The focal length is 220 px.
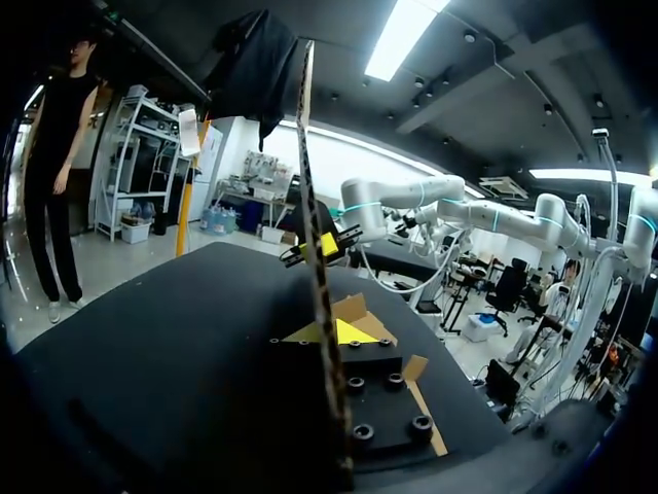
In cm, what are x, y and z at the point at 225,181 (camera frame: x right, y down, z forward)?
(-226.3, -129.3, 417.9)

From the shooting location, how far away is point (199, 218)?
3.886 m

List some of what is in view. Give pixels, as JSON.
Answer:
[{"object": "panel", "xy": [308, 185]}]

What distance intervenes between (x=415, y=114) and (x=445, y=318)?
324.4 centimetres

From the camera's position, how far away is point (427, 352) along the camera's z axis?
0.370 meters

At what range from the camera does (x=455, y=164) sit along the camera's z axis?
4.548 metres

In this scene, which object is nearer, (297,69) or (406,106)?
(297,69)

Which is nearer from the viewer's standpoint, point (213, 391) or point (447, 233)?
point (213, 391)

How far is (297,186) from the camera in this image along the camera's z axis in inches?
170.67

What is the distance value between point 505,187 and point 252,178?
19.043 feet

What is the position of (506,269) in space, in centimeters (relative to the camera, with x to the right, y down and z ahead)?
(284.0, 44.5, 265.1)

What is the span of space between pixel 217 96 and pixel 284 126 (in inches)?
180.02

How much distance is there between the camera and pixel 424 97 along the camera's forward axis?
273.3 cm

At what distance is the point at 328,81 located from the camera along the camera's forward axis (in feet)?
10.640

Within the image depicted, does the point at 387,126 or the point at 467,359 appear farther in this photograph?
the point at 387,126

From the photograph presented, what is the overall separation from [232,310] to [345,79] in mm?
4037

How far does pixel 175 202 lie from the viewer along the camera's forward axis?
302.0 centimetres

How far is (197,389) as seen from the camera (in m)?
0.166
